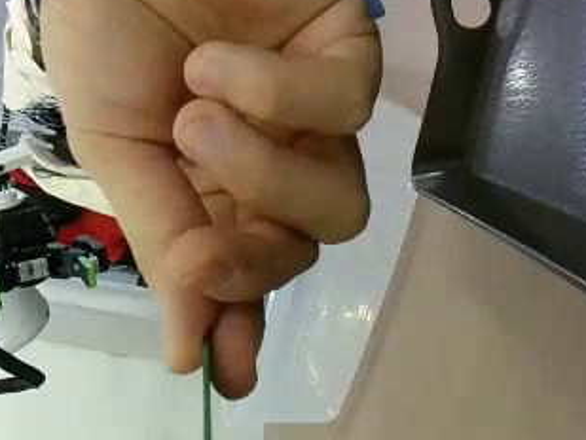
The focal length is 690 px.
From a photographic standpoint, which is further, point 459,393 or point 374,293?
point 374,293

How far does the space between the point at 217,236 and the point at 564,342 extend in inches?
9.22

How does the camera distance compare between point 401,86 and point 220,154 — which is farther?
point 401,86

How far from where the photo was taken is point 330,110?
0.566ft

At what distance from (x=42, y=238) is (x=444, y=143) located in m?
0.470

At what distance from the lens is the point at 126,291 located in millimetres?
2198

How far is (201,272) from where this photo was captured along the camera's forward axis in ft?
0.593

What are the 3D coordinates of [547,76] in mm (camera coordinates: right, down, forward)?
(123, -71, 313)

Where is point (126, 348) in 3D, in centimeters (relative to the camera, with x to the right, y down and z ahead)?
(-46.6, 35.5, 185.3)

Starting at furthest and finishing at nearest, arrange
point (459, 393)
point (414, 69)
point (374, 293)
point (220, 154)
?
point (414, 69) > point (374, 293) > point (459, 393) > point (220, 154)

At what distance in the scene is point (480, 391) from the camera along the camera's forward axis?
1.339 ft

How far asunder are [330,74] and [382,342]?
0.429 metres

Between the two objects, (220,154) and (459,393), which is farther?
(459,393)

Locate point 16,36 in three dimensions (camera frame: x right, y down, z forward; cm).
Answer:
(-70.9, -50.2, 166.4)

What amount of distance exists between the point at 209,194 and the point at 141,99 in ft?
0.107

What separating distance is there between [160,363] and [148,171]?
1.720 metres

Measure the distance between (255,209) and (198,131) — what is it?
0.086 ft

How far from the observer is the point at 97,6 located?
0.550 feet

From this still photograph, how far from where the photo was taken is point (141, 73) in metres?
0.177

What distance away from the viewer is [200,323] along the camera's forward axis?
7.30 inches

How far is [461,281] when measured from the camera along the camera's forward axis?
0.467m

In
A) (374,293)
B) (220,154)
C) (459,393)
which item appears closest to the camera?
(220,154)

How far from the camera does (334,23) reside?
0.574 feet
